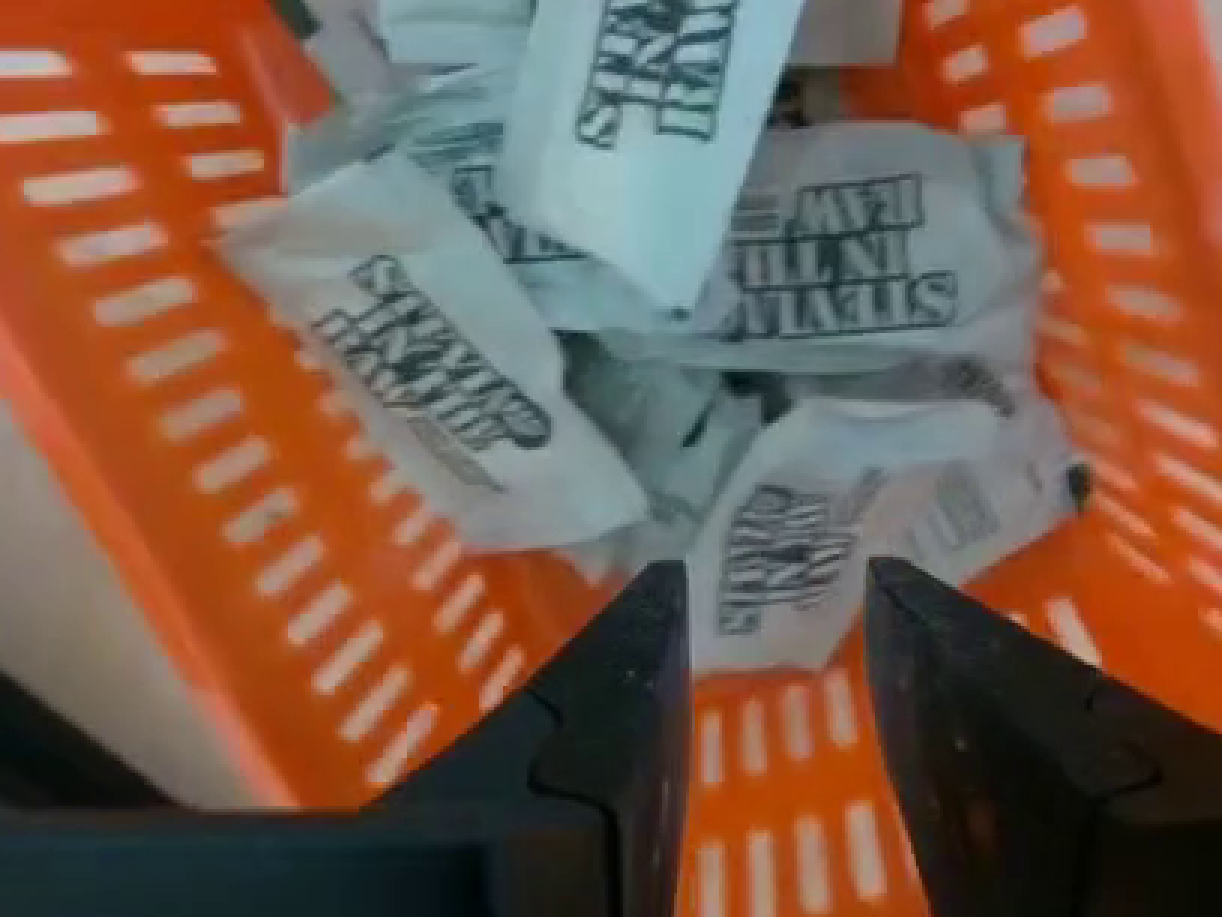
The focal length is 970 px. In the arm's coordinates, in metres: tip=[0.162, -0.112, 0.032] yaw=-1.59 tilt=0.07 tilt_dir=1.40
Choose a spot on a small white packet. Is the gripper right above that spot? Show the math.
Small white packet: at (375, 271)
Going straight down, the gripper lands at: (765, 500)
Offset right in the picture ≈ -0.050 m
Offset up in the picture ≈ 0.032 m
Picture right, in the arm's axes = (cos(yaw), sin(yaw)) = (cos(-1.59), sin(-1.59)) = (-0.019, -1.000)
Picture up, in the arm's axes = (-sin(yaw), cos(yaw)) = (1.000, -0.019)
Move = offset right × picture right + offset up × picture up = -0.050 × (-0.019, -1.000) + 0.032 × (1.000, -0.019) = (0.033, 0.049) m
Target = tip + move = (0.162, -0.112) + (0.033, 0.049) = (0.195, -0.063) m
Distance to move = √(0.033² + 0.049²) = 0.059 m
Lined up (within 0.02 m)? 0.059 ≥ 0.02, so no
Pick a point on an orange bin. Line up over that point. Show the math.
Orange bin: at (55, 67)
Going straight down, the gripper lands at: (765, 500)
Offset right in the picture ≈ -0.081 m
Offset up in the picture ≈ 0.056 m
Picture right, in the arm's axes = (cos(yaw), sin(yaw)) = (cos(-1.59), sin(-1.59)) = (-0.019, -1.000)
Picture up, in the arm's axes = (-sin(yaw), cos(yaw)) = (1.000, -0.019)
Move = offset right × picture right + offset up × picture up = -0.081 × (-0.019, -1.000) + 0.056 × (1.000, -0.019) = (0.058, 0.080) m
Target = tip + move = (0.162, -0.112) + (0.058, 0.080) = (0.220, -0.032) m
Distance to move = √(0.058² + 0.080²) = 0.099 m
Already lined up (within 0.02 m)? 0.099 ≥ 0.02, so no
